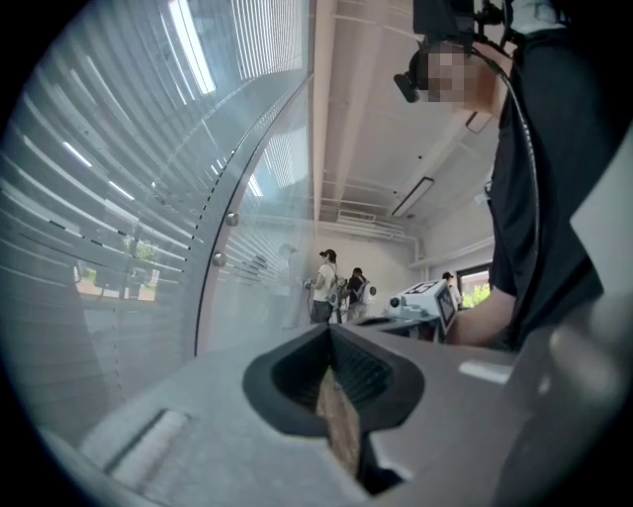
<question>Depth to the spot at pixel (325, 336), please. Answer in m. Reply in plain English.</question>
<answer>0.10 metres, roughly.</answer>
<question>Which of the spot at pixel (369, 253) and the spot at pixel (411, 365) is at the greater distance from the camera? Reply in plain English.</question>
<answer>That would be the spot at pixel (369, 253).</answer>
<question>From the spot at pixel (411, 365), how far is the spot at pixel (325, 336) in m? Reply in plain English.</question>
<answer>0.06 metres</answer>
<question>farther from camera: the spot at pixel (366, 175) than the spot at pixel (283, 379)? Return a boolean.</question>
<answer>true</answer>
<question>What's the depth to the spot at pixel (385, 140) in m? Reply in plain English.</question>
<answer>Roughly 2.15 metres from the viewpoint.</answer>
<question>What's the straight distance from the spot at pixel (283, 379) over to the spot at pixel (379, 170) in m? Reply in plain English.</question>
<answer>About 3.52 metres apart.</answer>
